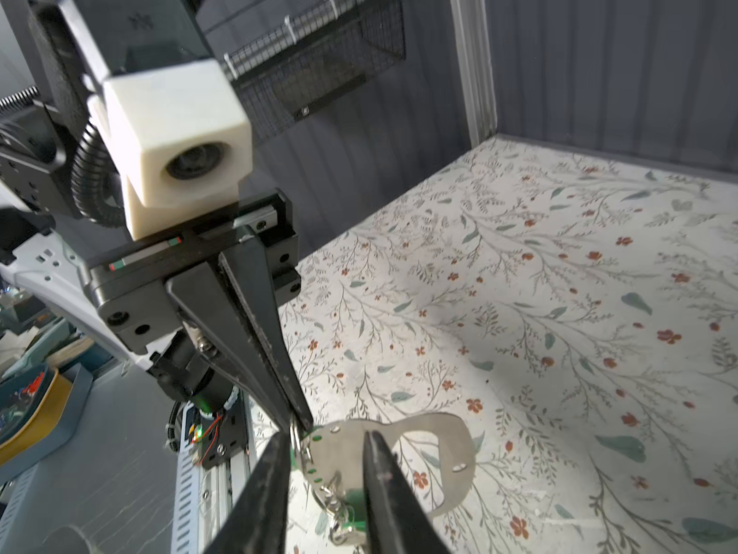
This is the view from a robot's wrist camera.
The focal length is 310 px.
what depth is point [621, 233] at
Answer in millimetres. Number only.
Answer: 467
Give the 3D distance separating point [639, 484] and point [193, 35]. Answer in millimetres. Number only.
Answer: 405
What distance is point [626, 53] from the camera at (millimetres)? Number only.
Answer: 521
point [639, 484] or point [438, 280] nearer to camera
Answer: point [639, 484]
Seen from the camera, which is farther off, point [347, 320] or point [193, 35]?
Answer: point [347, 320]
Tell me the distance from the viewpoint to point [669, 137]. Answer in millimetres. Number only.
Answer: 541
